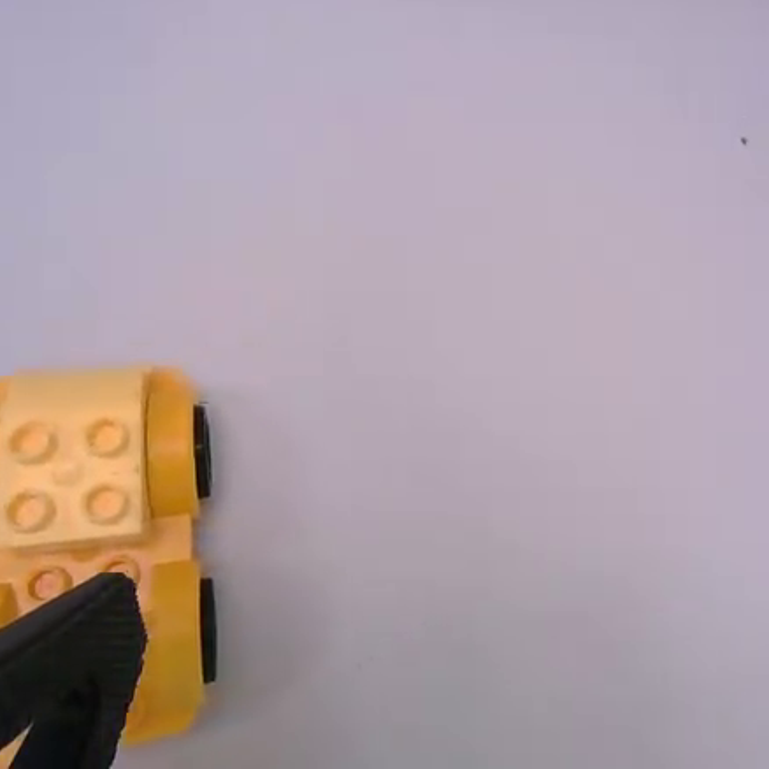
Input: Left or right of the gripper: the yellow car seen at (71,455)? Answer in a sentence.
Output: The lateral correction needed for the yellow car seen at (71,455) is to the left.
Input: What's the approach distance from the fingertips to the yellow car seen at (71,455)? Answer in a sentence.
Output: The fingertips would come level with the yellow car seen at (71,455) after a forward move of 6.7cm.
